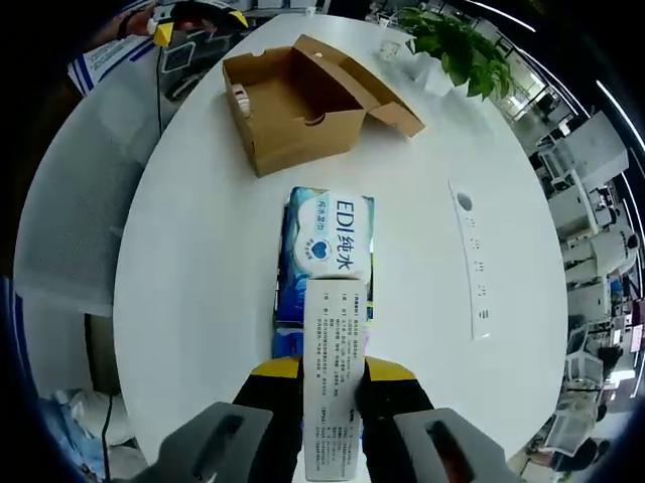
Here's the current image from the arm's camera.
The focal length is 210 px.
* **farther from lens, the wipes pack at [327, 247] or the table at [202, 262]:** the table
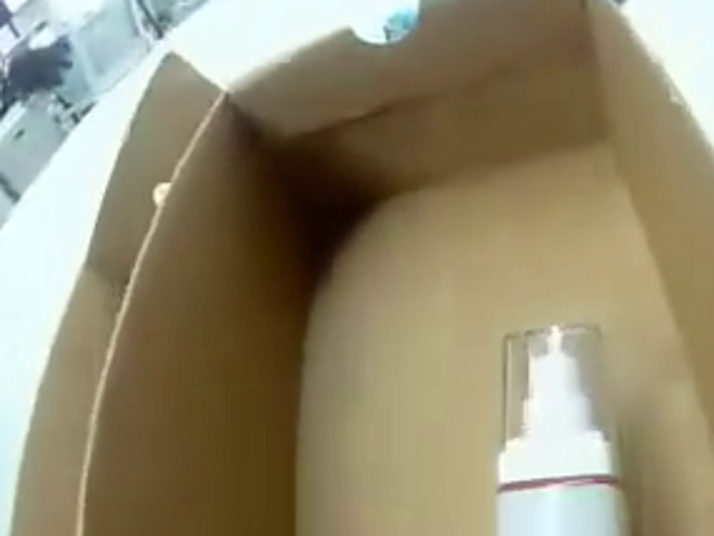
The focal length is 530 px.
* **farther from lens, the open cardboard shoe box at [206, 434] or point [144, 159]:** point [144, 159]
